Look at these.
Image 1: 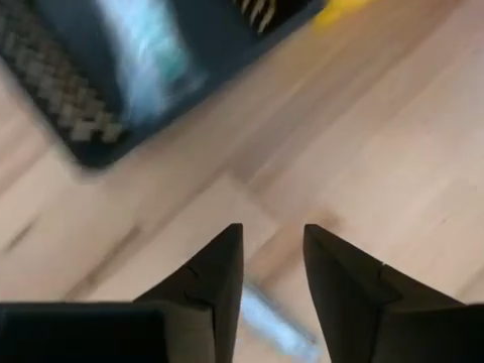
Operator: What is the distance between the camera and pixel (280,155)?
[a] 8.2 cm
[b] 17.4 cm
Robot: [b]
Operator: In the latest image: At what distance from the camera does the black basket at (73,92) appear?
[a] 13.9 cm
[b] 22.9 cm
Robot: [a]
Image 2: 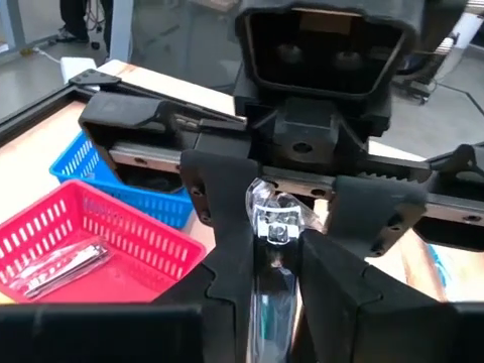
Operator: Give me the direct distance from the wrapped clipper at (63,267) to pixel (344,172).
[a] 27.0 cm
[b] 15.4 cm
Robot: [a]
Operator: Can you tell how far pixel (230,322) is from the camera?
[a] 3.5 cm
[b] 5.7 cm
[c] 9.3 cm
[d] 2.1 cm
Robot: [b]
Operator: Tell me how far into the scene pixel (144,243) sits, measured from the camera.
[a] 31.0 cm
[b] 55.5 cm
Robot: [a]
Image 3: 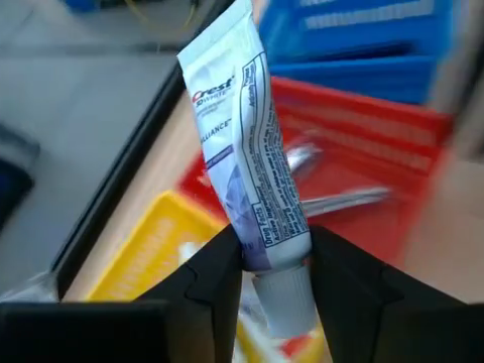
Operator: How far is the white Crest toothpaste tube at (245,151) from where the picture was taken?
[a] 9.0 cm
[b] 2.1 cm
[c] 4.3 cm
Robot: [a]
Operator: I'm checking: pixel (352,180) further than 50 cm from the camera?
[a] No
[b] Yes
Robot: [a]
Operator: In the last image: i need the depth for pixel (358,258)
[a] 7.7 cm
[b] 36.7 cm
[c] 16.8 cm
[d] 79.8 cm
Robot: [a]
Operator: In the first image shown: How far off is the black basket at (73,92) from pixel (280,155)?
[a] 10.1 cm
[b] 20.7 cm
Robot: [a]
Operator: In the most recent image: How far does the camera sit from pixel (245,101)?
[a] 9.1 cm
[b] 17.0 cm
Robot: [a]
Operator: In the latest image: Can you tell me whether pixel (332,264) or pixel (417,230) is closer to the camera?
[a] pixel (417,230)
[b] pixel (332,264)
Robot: [b]
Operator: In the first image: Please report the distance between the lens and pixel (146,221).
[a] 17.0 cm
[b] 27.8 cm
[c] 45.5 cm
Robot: [a]
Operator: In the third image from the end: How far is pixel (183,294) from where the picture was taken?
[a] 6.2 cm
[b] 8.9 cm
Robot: [a]
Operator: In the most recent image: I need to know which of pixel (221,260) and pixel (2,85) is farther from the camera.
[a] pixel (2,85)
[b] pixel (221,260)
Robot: [a]
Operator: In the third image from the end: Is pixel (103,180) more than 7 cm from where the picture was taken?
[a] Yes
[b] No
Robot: [a]
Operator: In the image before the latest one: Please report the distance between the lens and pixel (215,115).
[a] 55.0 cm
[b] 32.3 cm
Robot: [a]
